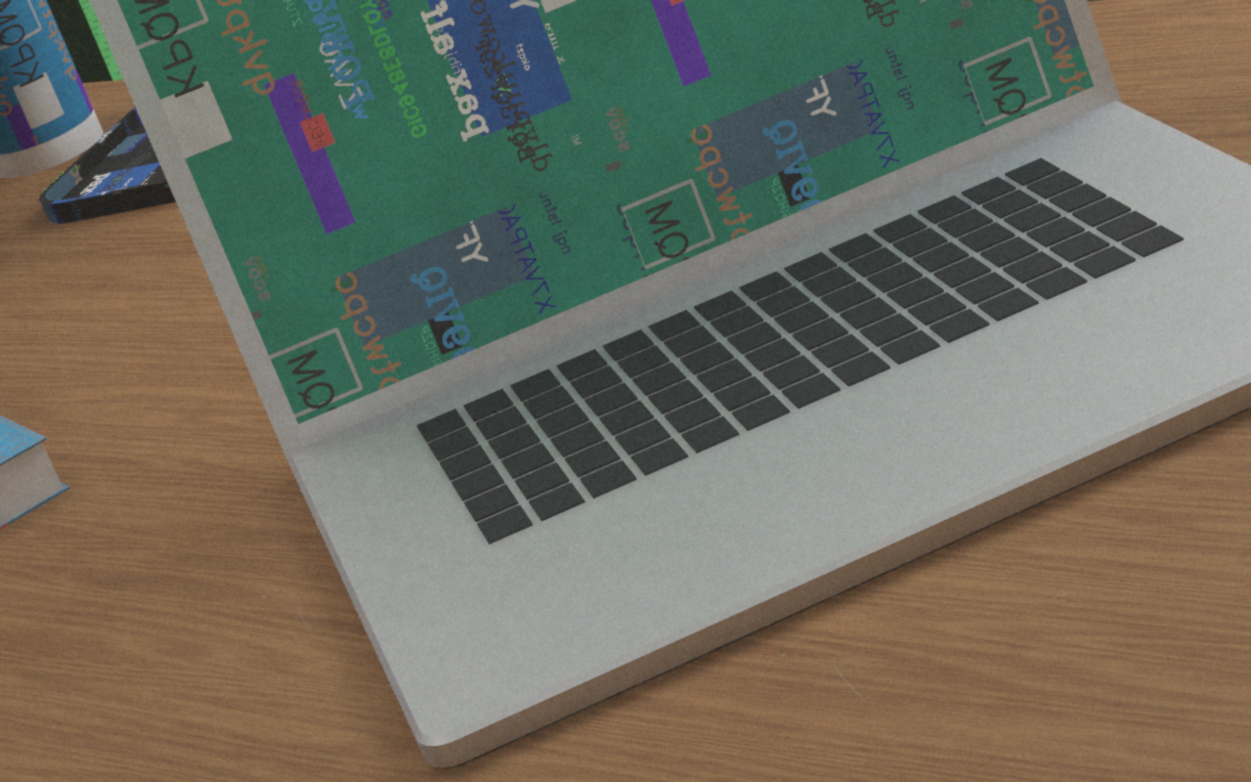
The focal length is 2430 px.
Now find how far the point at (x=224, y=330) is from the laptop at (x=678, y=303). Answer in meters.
0.256 m
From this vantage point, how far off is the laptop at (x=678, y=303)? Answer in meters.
0.928 m
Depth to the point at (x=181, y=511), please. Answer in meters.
0.931 m
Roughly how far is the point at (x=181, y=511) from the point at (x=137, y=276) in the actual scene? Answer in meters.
0.287 m
